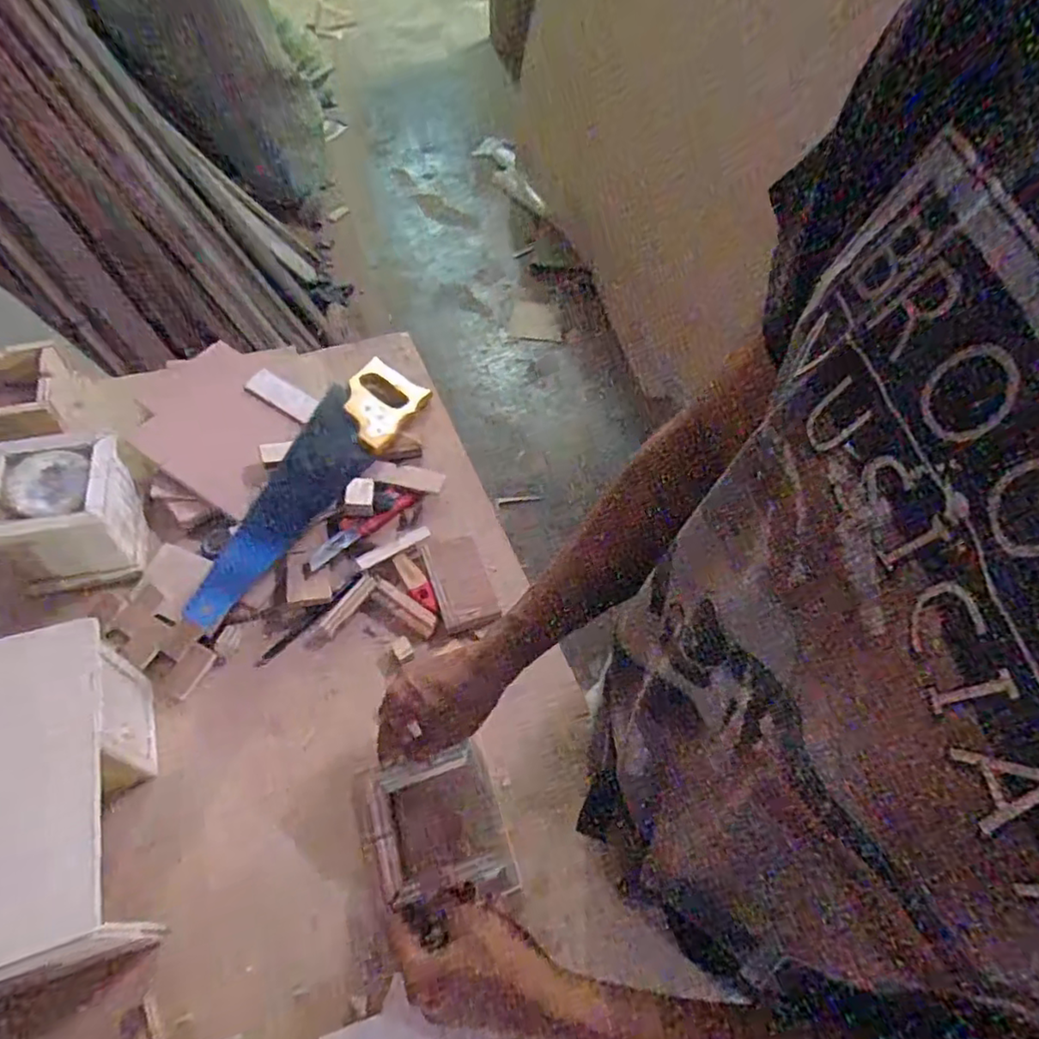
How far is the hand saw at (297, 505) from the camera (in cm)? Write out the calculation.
Edge pixels: (399, 372), (183, 620)
Actual size ~ 36.4 cm
Size in pixels = sqrt((399 - 183)**2 + (620 - 372)**2) = 329 px
Focal length ~ 620 px
Depth = focal length * actual size / size in pixels = 620 * 36.4 / 329 = 68.6 cm
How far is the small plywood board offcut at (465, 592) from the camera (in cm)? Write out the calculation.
Edge pixels: (447, 538), (476, 630)
Actual size ~ 10.2 cm
Size in pixels = sqrt((476 - 447)**2 + (630 - 538)**2) = 96 px
Depth = focal length * actual size / size in pixels = 620 * 10.2 / 96 = 65.9 cm
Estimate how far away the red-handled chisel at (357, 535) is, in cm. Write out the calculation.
Edge pixels: (307, 566), (415, 493)
Actual size ~ 14.1 cm
Size in pixels = sqrt((415 - 307)**2 + (566 - 493)**2) = 130 px
Depth = focal length * actual size / size in pixels = 620 * 14.1 / 130 = 67.2 cm
